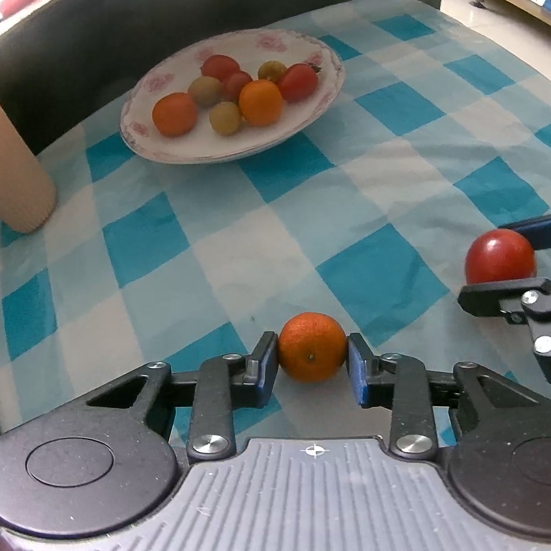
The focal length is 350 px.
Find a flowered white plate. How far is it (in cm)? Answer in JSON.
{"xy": [252, 48], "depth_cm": 26.9}
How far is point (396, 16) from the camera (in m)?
0.32
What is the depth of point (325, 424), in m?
0.15
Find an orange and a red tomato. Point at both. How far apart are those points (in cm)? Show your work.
Orange: at (311, 351), depth ≈ 13.8 cm
Red tomato: at (501, 255), depth ≈ 14.3 cm
Gap in the image plane ≈ 9.6 cm
Depth gap = 14.3 - 13.8 = 0.5 cm
Total distance = sqrt(gap in the image plane^2 + depth gap^2) = sqrt(9.6^2 + 0.5^2) = 9.6 cm
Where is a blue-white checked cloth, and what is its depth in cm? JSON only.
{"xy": [445, 140], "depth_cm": 22.8}
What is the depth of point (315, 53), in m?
0.25
